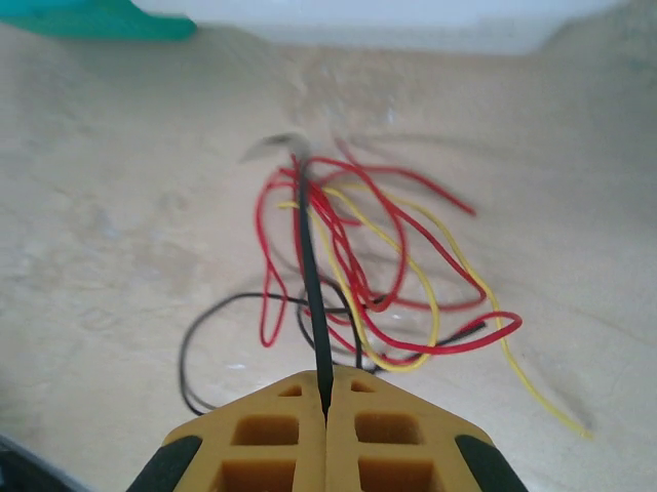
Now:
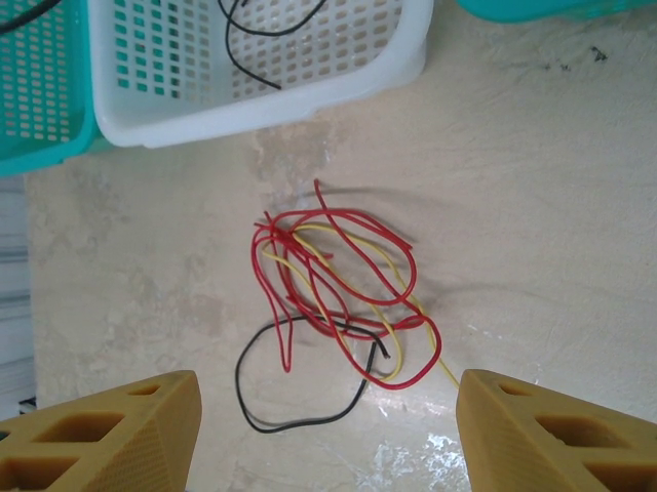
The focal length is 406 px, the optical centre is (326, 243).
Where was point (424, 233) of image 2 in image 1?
[493, 229]
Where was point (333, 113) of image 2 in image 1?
[410, 67]
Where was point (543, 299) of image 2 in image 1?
[622, 332]
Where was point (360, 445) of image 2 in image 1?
hidden
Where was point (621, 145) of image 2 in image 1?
out of view
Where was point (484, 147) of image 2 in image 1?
[591, 148]
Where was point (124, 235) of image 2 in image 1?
[80, 149]
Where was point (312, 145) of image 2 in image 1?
[374, 97]
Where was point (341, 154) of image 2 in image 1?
[409, 116]
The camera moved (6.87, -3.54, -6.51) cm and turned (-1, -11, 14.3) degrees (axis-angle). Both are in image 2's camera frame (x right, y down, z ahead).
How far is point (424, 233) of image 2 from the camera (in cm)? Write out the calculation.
In image 1: (493, 229)
Lens distortion: small
Corrected for the turn = (493, 229) rotated by (1, 11, -14.3) degrees = (582, 165)
Shift in x = 582 − 424 = 158 px
Pixels from centre = 582 − 326 = 256 px
Depth = (focal length × move right − pixels from centre × move ahead) / shift = (406 × 6.87 − 256 × (-6.51)) / 158 = (2789.22 − (-1666.56)) / 158 = 4455.78 / 158 = 28.2 cm
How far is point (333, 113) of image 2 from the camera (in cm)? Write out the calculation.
In image 1: (410, 67)
Lens distortion: small
Corrected for the turn = (410, 67) rotated by (1, 11, -14.3) degrees = (445, 23)
Shift in x = 445 − 333 = 112 px
Pixels from centre = 445 − 326 = 119 px
Depth = (focal length × move right − pixels from centre × move ahead) / shift = (406 × 6.87 − 119 × (-6.51)) / 112 = (2789.22 − (-774.69)) / 112 = 3563.91 / 112 = 31.8 cm
